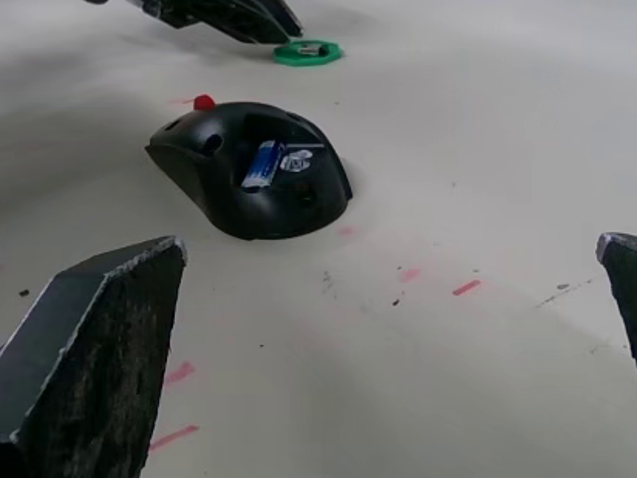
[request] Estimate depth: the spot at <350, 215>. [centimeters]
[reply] 24.2 cm, roughly.
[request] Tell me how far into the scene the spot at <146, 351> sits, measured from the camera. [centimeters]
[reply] That's 8.4 cm.
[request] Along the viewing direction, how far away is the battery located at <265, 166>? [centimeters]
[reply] The depth is 23.9 cm.
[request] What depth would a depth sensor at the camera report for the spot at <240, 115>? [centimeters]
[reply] Around 25.5 cm.
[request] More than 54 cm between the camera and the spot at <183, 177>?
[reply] No.
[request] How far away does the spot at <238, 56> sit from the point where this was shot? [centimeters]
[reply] Roughly 42.3 cm.
